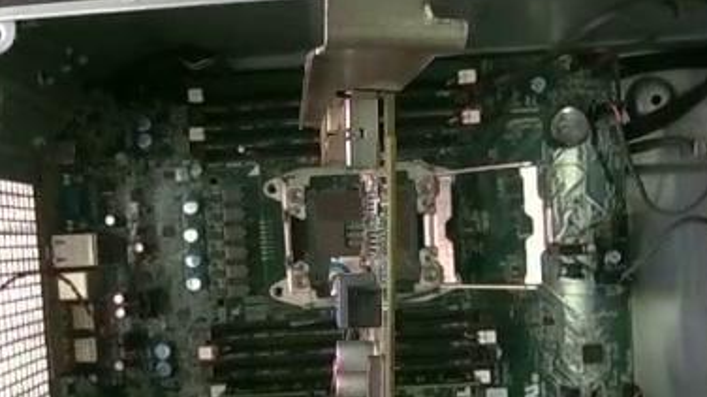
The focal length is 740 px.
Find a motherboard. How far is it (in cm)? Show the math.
Pixel: (211, 245)
Endpoints: (64, 311), (626, 304)
Span in the image = sqrt((626 - 64)^2 + (311 - 304)^2) = 562 px
Physical span ≈ 30.2 cm
Depth = focal length * physical span / span in the image = 740 * 30.2 / 562 = 39.8 cm
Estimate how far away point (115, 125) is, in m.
0.41
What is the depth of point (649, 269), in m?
0.41
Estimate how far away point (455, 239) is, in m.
0.39
